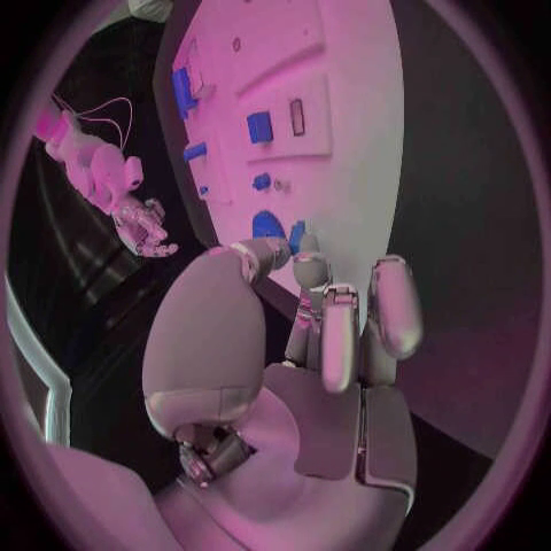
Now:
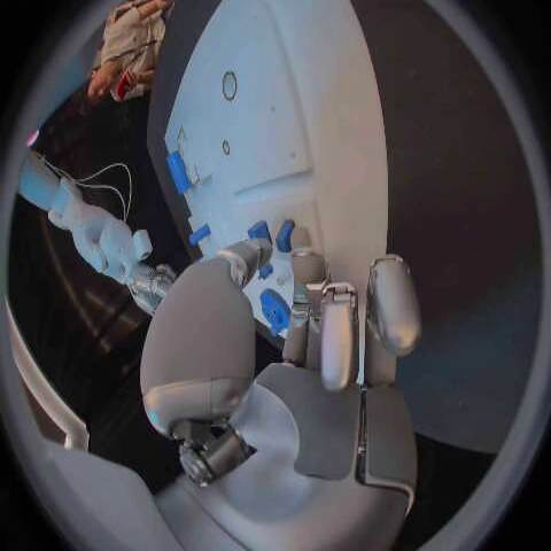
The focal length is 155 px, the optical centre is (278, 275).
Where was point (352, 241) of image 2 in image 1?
[368, 119]
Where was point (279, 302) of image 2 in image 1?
[275, 223]
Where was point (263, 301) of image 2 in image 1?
[255, 224]
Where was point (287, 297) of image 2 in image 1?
[283, 218]
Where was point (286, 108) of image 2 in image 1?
out of view
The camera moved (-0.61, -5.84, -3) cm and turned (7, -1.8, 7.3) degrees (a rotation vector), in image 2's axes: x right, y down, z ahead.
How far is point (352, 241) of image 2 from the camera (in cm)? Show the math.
Match in image 1: (368, 119)
Lens distortion: too large to triangulate
Depth by eye ~ 10.9 cm
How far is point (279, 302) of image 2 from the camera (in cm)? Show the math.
Match in image 1: (275, 223)
Lens distortion: too large to triangulate
Depth by eye ~ 21.9 cm
